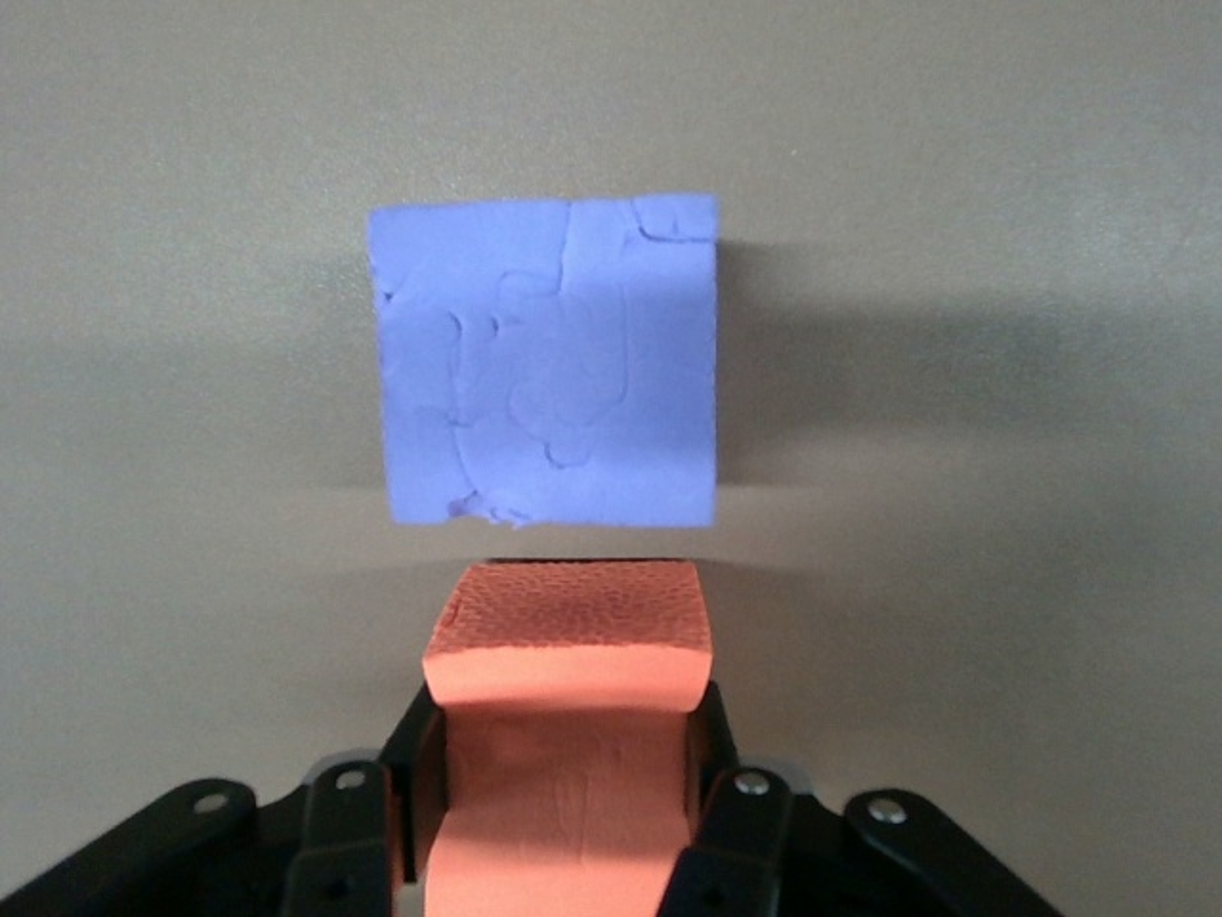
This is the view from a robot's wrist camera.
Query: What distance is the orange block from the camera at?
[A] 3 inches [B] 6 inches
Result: B
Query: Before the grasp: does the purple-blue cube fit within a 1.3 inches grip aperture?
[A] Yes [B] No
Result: B
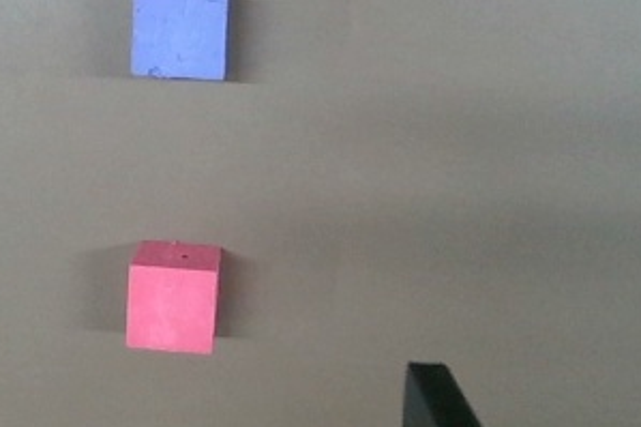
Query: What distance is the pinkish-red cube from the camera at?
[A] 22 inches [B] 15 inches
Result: A
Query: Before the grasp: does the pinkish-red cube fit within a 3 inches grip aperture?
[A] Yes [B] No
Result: A
